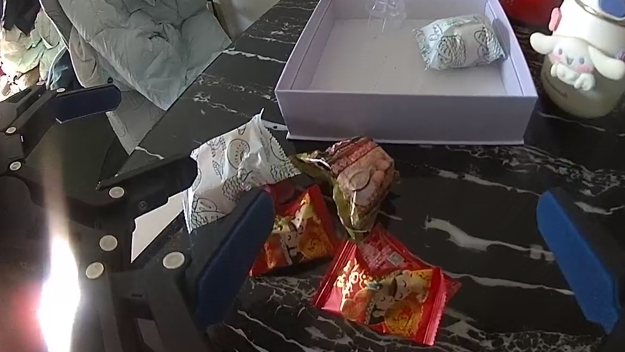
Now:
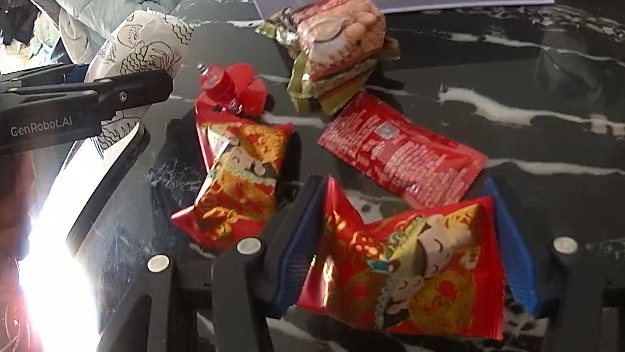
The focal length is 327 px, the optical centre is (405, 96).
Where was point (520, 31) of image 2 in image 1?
[492, 171]
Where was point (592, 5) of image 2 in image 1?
[557, 142]
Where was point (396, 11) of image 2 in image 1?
[399, 143]
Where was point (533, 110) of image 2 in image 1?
[490, 240]
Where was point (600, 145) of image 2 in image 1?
[534, 267]
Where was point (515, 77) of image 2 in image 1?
[481, 212]
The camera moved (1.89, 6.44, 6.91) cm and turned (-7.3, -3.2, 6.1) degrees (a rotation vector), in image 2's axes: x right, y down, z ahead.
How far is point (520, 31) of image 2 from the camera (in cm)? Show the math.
Match in image 1: (492, 171)
Lens distortion: too large to triangulate
Depth by eye ≈ 20.4 cm
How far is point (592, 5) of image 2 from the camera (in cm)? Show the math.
Match in image 1: (557, 142)
Lens distortion: too large to triangulate
Depth by eye ≈ 21.7 cm
